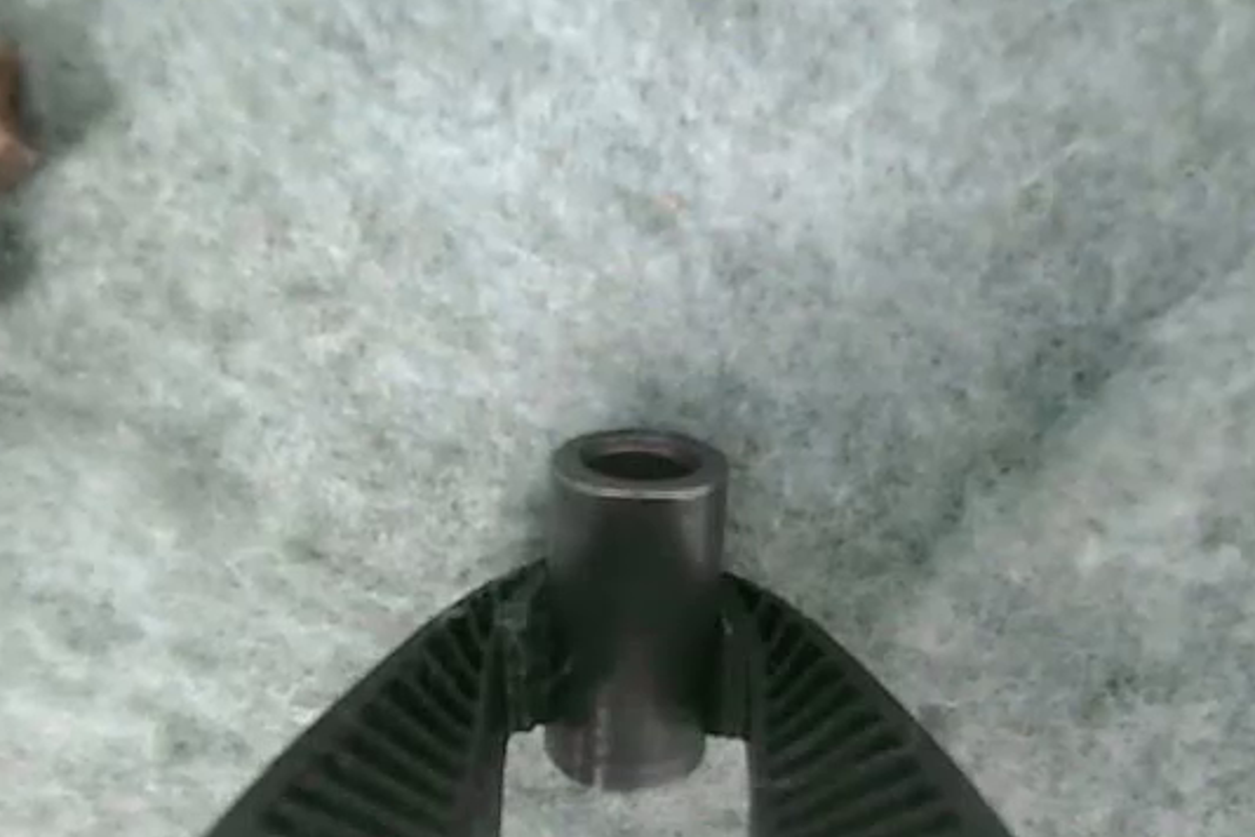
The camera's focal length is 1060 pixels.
Q: Ignore everything else; how wide is the dark sleeve?
A: 0.017 m
Q: What is the length of the dark sleeve at its widest or tallest, whichever is longer?
A: 0.037 m
Q: Looking at this photo, what's the depth of the dark sleeve?
A: 0.103 m
